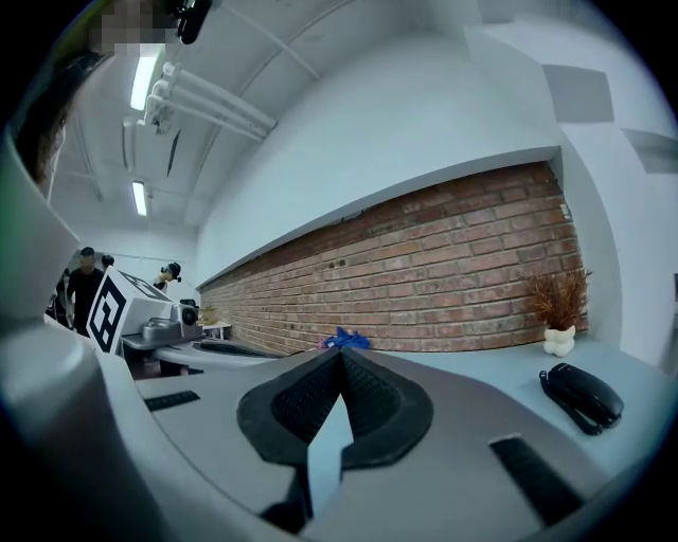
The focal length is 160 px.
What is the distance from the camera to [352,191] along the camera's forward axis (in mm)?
677

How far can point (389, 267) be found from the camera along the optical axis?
0.698m

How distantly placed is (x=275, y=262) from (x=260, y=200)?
555mm

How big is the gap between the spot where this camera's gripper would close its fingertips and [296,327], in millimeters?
1023

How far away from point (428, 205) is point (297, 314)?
38.33 inches

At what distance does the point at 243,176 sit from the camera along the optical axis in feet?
5.263

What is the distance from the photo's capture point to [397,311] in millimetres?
658

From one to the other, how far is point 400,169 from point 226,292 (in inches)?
94.85

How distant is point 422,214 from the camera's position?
0.625m

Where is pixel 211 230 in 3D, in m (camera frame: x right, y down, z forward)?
(-2.278, -0.693, 2.306)

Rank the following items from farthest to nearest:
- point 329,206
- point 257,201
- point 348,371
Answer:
point 257,201 → point 329,206 → point 348,371

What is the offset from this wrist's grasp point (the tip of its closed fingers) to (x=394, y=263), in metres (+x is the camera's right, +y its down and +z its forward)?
(0.241, -0.083, 0.578)

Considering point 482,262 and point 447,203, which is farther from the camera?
point 447,203

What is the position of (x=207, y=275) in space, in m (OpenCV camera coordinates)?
(-2.280, 0.102, 2.247)

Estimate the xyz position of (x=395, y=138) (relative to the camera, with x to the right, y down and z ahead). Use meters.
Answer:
(0.238, -0.580, 0.567)

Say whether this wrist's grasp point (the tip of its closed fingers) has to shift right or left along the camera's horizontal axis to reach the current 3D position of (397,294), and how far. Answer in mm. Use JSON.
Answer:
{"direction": "right", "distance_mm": 250}

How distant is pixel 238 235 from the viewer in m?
1.416

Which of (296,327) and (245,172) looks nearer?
(296,327)

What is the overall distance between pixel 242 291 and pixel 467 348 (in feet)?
6.304

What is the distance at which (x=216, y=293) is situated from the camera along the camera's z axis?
7.437 ft

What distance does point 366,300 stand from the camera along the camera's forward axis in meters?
0.750

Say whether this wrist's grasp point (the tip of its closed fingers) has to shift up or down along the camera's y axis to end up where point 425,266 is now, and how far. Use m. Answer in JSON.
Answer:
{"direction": "up", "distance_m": 0.067}

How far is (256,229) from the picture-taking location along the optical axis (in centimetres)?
118.0

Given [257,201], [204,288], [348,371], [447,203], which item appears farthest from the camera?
[204,288]

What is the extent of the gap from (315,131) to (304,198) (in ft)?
1.763

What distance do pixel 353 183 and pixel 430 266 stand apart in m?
0.493
